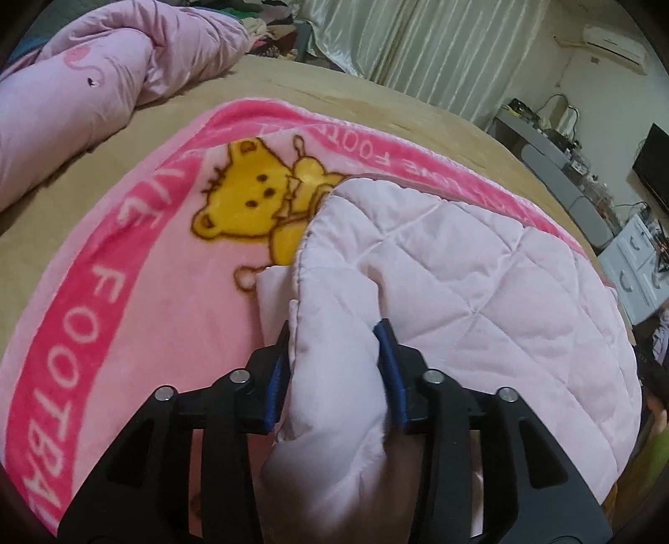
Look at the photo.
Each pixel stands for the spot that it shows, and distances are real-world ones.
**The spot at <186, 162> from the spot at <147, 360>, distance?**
20.0 cm

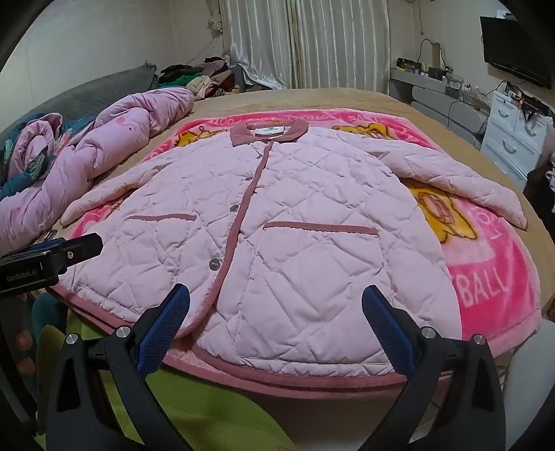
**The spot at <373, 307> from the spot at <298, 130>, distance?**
55.3 cm

